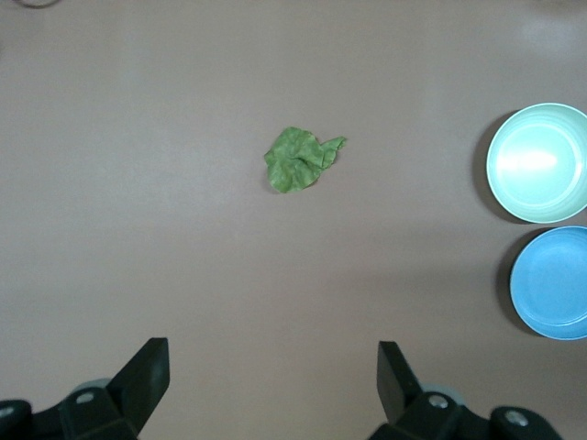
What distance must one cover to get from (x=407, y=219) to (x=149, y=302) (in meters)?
0.476

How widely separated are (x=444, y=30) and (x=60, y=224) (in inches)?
29.11

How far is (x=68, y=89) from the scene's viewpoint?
1.988ft

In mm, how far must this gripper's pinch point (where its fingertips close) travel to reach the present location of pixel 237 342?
497

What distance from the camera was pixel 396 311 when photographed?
62.3 cm

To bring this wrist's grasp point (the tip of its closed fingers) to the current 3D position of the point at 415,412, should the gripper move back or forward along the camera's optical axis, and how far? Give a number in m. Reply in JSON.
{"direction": "back", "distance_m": 0.063}

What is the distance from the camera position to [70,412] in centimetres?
10.1

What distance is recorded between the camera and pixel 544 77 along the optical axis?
597 mm

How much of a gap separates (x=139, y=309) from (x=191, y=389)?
0.559 feet

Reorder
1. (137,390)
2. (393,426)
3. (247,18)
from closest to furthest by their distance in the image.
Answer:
(393,426) → (137,390) → (247,18)

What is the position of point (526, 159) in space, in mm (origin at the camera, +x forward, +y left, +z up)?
(598, -390, 110)

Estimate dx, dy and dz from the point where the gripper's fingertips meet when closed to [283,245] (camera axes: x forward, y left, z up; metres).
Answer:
(0.454, 0.011, 0.026)

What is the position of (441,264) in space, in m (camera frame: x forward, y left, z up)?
(0.618, -0.253, -0.071)

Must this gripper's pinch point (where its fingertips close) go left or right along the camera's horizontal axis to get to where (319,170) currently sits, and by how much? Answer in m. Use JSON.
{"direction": "right", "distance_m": 0.050}

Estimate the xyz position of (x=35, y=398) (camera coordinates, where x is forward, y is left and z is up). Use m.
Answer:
(0.640, 0.473, -0.316)

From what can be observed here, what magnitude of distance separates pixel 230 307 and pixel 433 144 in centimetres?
45.0

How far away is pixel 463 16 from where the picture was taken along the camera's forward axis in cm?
59.2

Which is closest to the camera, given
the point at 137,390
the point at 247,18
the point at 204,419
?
the point at 137,390

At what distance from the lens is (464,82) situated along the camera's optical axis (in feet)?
1.964

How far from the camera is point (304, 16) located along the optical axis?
1.951 feet

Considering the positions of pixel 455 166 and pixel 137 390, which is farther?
pixel 455 166

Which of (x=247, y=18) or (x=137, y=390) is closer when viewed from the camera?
(x=137, y=390)

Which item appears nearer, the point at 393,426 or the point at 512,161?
the point at 393,426

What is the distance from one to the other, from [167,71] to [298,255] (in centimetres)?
38.7

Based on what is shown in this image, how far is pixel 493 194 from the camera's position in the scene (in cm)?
60.9

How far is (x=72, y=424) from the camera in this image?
9.7cm

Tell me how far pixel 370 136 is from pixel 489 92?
21.6 cm
